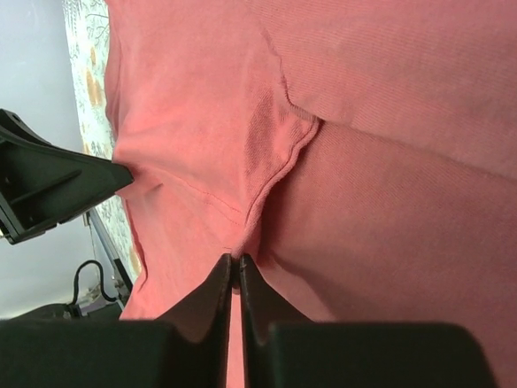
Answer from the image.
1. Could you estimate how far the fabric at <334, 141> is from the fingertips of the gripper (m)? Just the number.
0.064
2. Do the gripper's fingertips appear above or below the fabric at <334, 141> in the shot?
below
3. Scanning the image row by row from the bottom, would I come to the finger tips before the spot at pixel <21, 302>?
no
